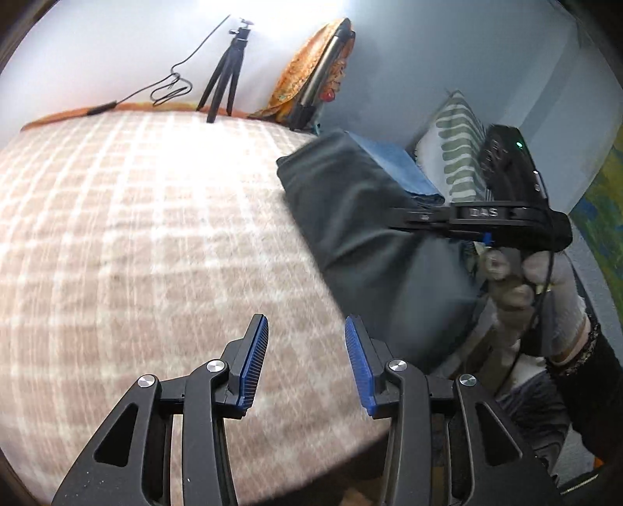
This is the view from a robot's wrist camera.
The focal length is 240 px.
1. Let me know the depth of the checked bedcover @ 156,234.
Roughly 20.1 centimetres.
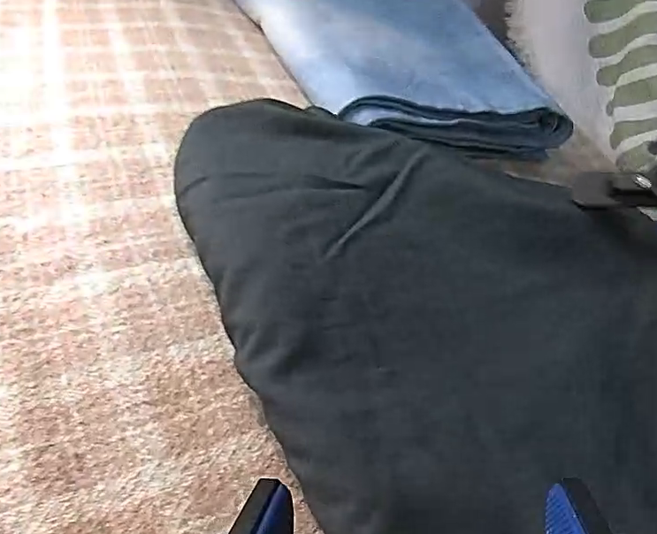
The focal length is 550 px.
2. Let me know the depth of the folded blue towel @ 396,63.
Roughly 38.8 centimetres.
